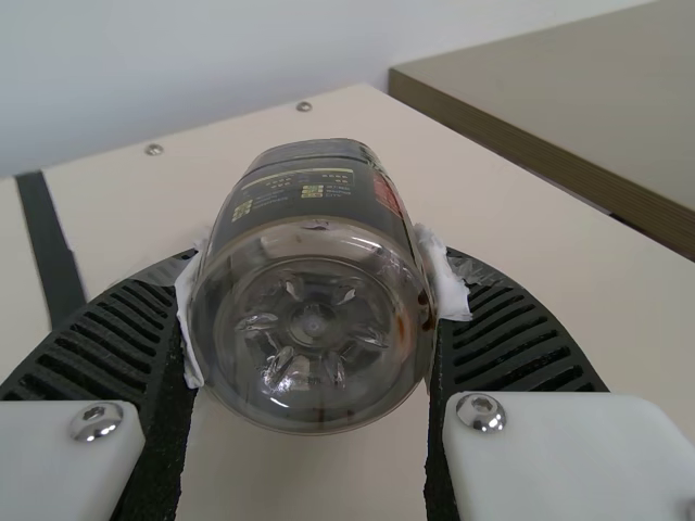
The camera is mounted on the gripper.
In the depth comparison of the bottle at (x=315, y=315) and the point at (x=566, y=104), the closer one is the bottle at (x=315, y=315).
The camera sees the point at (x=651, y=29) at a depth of 617 millimetres.
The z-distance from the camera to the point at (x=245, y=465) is 163 millimetres.
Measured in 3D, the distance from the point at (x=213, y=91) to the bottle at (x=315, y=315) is 367 millimetres.
